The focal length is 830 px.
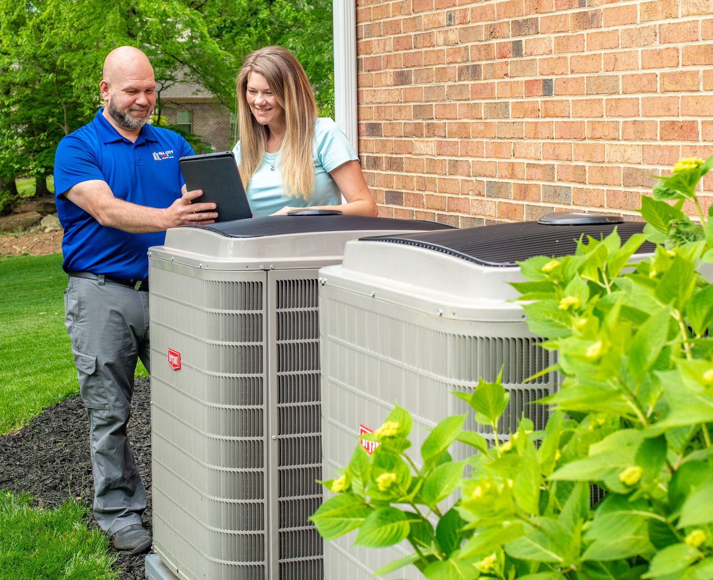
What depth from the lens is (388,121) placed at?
5.15 m

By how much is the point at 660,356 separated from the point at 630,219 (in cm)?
272

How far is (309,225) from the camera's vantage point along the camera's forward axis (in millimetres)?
2648

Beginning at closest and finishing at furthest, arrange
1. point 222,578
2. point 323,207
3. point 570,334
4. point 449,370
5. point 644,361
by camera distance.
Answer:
point 644,361 → point 570,334 → point 449,370 → point 222,578 → point 323,207

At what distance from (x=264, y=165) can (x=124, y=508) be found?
5.86 feet

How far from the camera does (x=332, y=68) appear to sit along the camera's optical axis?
2025cm

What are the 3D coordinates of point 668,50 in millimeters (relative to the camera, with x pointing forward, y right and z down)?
(3236, 1219, -936)

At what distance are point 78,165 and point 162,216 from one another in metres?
0.58

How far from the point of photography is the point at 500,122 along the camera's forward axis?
165 inches

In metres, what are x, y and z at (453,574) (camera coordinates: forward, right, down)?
(1.03, 0.12, 0.35)

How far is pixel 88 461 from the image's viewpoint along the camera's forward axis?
5.32 meters

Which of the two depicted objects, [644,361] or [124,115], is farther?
[124,115]

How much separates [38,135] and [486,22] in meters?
21.4

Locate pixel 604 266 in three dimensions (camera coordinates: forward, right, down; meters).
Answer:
(1.15, 0.34, -0.03)

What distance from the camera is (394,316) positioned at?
1.70m

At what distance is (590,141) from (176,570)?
2451 millimetres

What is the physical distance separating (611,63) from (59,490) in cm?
378

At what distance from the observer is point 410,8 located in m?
4.82

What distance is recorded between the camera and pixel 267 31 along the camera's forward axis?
21062 millimetres

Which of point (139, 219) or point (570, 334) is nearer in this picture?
point (570, 334)

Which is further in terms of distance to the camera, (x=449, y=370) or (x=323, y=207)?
(x=323, y=207)

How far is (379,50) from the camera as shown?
5160 mm

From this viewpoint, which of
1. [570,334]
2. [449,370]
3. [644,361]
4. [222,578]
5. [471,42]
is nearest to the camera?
[644,361]
